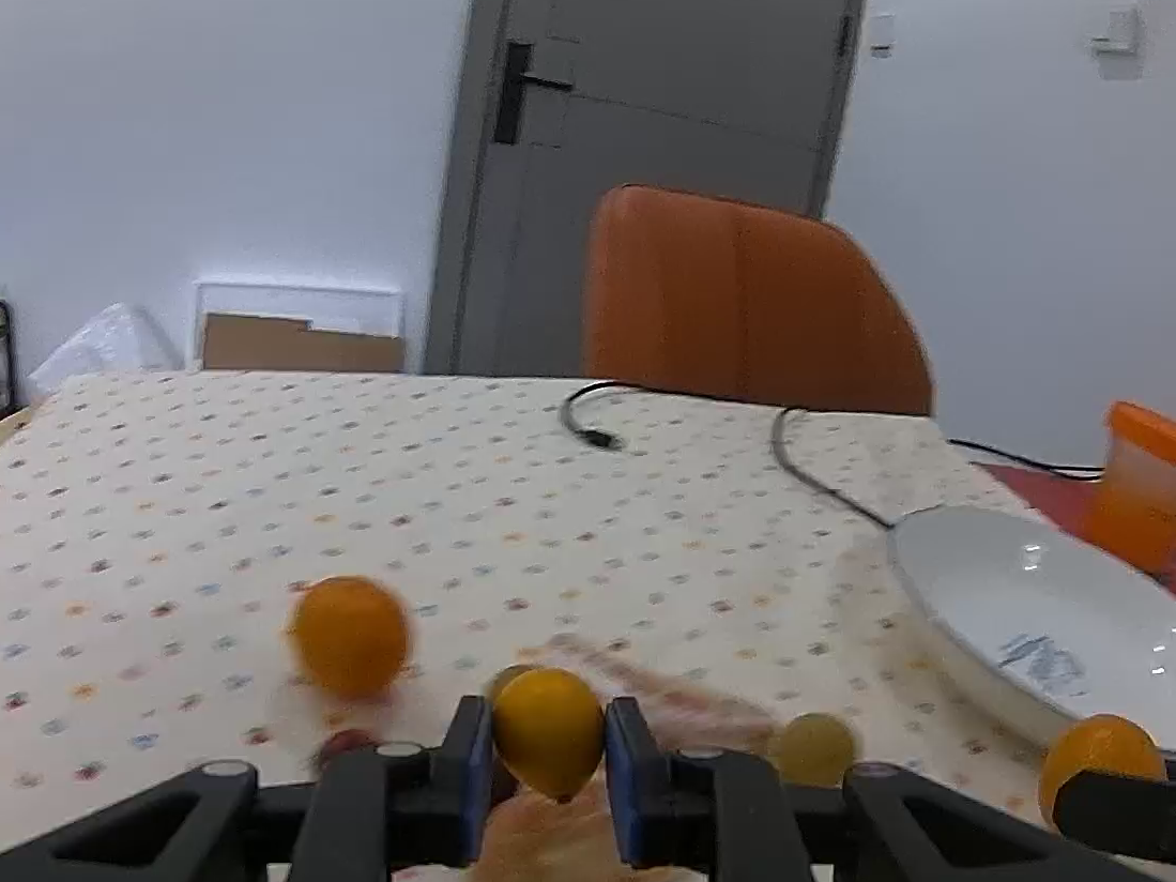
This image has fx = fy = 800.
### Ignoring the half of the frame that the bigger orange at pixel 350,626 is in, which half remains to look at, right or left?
right

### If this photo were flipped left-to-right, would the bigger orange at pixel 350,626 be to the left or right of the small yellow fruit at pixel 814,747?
right

